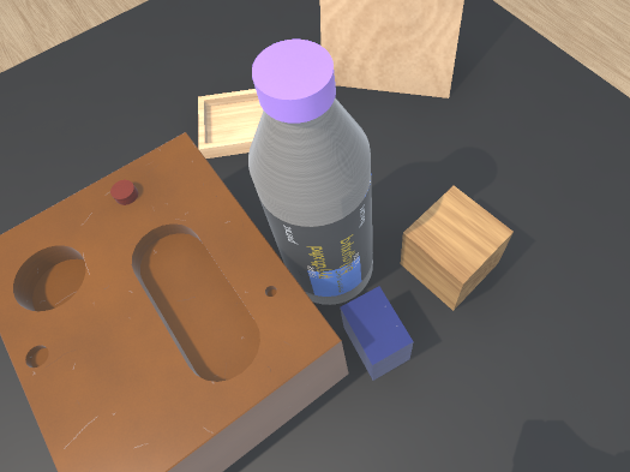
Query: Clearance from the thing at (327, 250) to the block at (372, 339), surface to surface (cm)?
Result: ~1.4cm
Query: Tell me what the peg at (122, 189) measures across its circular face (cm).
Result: ~1.2cm
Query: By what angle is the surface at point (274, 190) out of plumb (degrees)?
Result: ~22 deg
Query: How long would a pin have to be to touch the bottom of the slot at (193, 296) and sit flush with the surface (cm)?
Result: ~1.1cm
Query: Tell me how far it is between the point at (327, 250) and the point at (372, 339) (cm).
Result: ~5.8cm
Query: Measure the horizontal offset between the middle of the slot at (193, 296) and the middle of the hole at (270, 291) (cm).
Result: ~3.9cm
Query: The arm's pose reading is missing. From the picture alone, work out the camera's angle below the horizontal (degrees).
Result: ~63 deg
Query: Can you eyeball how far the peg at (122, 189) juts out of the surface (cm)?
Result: ~0.6cm
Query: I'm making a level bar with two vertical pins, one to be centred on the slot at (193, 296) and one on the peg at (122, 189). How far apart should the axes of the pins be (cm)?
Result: ~7.5cm
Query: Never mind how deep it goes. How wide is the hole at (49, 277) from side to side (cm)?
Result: ~3.6cm
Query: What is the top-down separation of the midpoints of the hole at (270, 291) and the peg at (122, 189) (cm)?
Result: ~10.2cm
